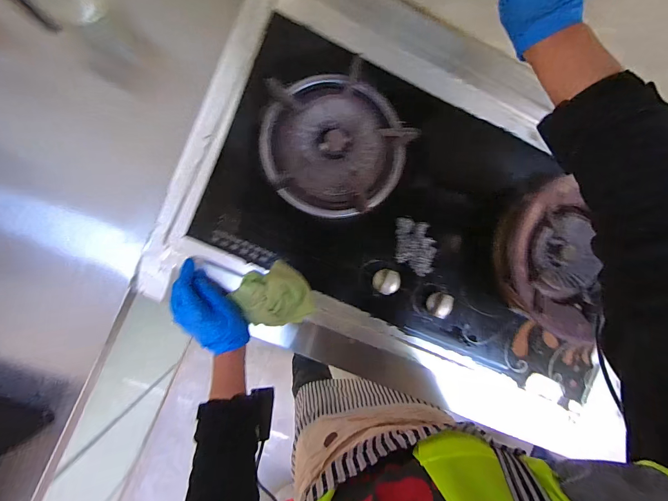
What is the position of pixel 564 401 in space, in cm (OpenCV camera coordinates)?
(38.0, 24.9, 52.3)

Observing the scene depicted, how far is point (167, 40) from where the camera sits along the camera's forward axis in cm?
58.3

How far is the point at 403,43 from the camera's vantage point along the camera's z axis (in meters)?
0.521

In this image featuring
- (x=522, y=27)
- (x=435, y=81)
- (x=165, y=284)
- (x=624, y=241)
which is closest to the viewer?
(x=624, y=241)

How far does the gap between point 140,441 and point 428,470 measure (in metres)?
1.075

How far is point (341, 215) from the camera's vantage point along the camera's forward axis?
19.41 inches

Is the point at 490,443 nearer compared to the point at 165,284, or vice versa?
the point at 490,443

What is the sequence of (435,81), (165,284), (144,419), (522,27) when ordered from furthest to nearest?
1. (144,419)
2. (435,81)
3. (165,284)
4. (522,27)

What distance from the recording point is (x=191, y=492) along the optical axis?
36.9 cm

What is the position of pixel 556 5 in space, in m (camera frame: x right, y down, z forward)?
(0.205, -0.225, 0.298)

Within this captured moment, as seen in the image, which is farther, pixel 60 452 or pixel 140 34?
pixel 140 34

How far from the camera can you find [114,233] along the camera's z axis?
0.783 metres

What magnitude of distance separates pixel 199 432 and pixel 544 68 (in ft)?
1.829

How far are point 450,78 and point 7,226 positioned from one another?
0.840 meters

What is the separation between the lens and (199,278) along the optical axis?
0.461 metres

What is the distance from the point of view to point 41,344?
606 mm

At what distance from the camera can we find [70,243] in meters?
0.698

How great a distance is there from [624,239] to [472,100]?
37.3cm

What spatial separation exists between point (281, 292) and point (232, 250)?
0.101m

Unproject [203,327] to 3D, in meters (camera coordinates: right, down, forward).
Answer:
(-0.182, 0.107, 0.460)

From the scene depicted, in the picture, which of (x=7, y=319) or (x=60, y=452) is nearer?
(x=60, y=452)

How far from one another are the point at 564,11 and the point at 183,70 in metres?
0.600

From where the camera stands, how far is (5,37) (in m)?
0.510
